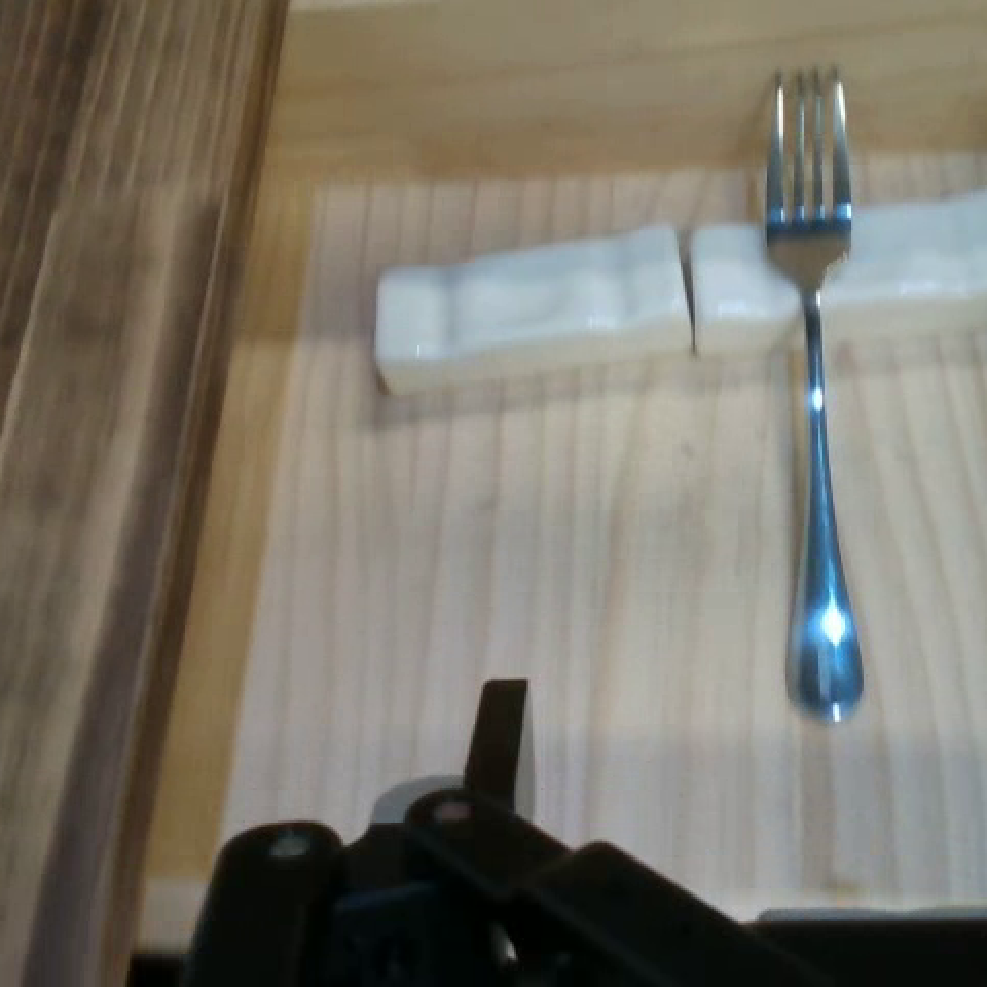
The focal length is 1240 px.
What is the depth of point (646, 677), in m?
0.371
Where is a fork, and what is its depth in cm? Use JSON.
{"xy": [809, 237], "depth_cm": 39.1}
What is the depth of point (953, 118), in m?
0.411
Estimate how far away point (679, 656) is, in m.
0.372
